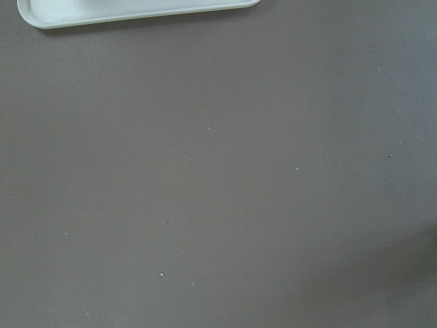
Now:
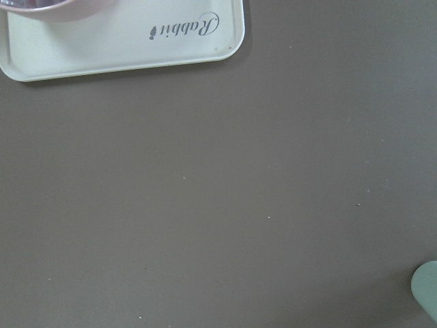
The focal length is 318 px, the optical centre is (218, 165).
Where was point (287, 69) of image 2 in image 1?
[315, 16]
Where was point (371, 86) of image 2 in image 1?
[402, 34]
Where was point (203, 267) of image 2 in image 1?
[228, 221]
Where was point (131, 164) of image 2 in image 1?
[153, 114]
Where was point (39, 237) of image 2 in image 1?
[56, 190]
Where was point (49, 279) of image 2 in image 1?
[66, 235]
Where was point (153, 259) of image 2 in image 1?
[175, 213]
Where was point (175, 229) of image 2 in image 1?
[198, 181]
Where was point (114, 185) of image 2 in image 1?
[135, 136]
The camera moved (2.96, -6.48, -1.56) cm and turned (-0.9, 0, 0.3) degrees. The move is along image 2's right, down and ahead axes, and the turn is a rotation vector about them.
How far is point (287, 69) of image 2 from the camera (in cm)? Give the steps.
In image 1: (315, 16)
Lens distortion: small
With the camera's turn undone = (315, 16) rotated by (0.9, 0, -0.3) degrees = (315, 9)
Disparity in y = 9 - 69 = -60 px
Pixels from centre = 9 - 165 = -156 px
Depth = (focal length * move down - pixels from centre * move ahead) / disparity = (318 * (-6.48) - (-156) * (-1.56)) / (-60) = (-2060.64 - 243.36) / (-60) = -2304 / (-60) = 38.4 cm
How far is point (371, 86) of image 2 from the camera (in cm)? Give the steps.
In image 1: (402, 34)
Lens distortion: small
With the camera's turn undone = (402, 34) rotated by (0.9, 0, -0.3) degrees = (403, 27)
Disparity in y = 27 - 86 = -59 px
Pixels from centre = 27 - 165 = -138 px
Depth = (focal length * move down - pixels from centre * move ahead) / disparity = (318 * (-6.48) - (-138) * (-1.56)) / (-59) = (-2060.64 - 215.28) / (-59) = -2275.92 / (-59) = 38.6 cm
